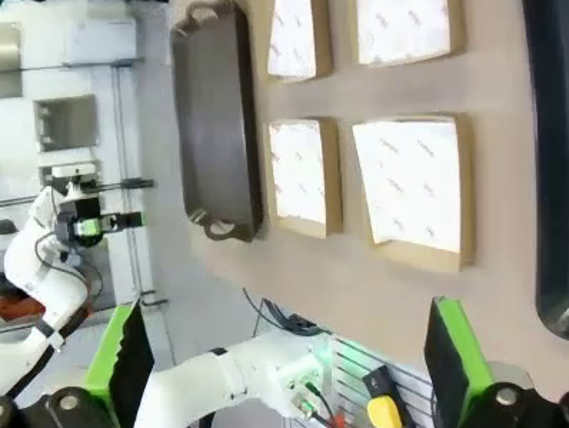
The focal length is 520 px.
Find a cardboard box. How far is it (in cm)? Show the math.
Pixel: (415, 165)
Opposite edges: (410, 116), (422, 267)
Apparent span = √((422 − 410)² + (267 − 116)²) = 151 px
Physical span ≈ 15.0 cm
Distance from the camera = focal length × physical span / apparent span = 520 × 15.0 / 151 = 51.7 cm
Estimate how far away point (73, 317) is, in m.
0.919
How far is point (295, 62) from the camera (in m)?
0.643
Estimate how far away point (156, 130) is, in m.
3.615
